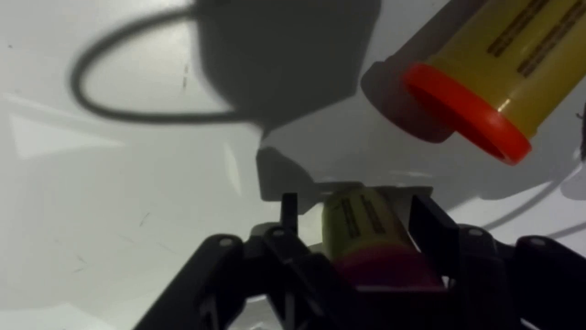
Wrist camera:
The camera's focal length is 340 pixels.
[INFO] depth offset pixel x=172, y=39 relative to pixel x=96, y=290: -7.5 cm.
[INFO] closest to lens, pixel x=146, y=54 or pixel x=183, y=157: Pixel x=146, y=54.
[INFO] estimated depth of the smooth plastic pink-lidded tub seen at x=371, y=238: 13.0 cm.
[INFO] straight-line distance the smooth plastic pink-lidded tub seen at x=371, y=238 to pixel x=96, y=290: 17.9 cm.
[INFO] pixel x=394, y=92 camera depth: 14.8 cm.
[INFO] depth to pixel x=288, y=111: 15.1 cm.
